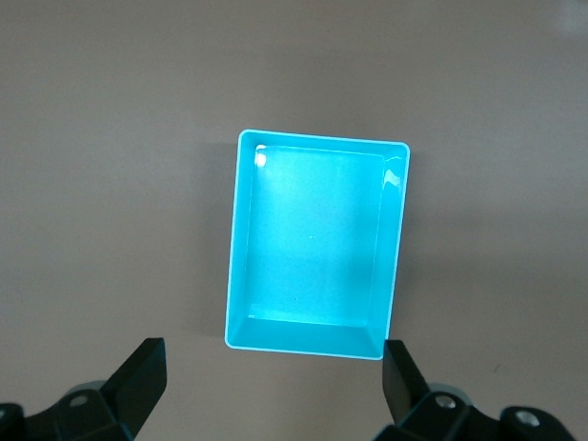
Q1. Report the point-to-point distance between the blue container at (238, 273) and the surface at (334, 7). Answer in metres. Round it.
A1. 0.46 meters.

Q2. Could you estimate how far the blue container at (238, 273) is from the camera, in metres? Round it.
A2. 0.59 meters.

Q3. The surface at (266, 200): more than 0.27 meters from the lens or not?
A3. Yep.

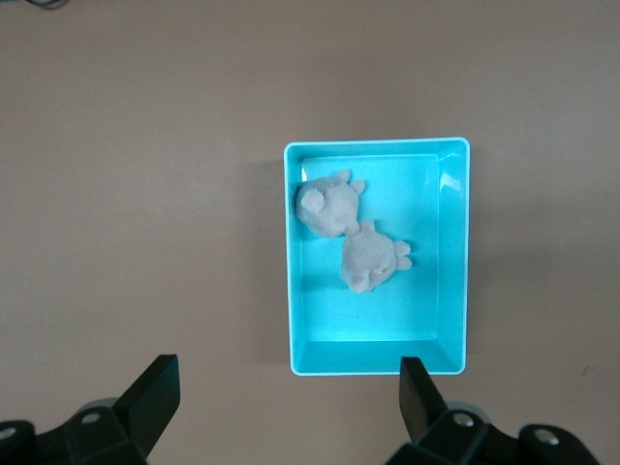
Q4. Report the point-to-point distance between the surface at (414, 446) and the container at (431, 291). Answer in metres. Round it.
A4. 0.55 meters.

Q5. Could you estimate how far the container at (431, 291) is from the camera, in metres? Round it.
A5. 0.61 meters.

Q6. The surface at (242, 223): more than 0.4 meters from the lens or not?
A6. Yep.

